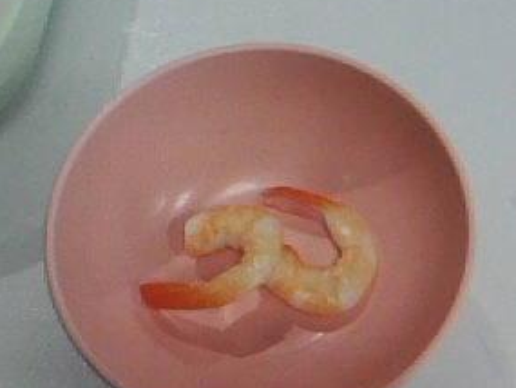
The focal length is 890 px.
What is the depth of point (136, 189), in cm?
31.5
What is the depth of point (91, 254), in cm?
29.5
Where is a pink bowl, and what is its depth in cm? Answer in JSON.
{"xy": [223, 126], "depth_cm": 32.2}
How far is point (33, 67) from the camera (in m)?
0.38
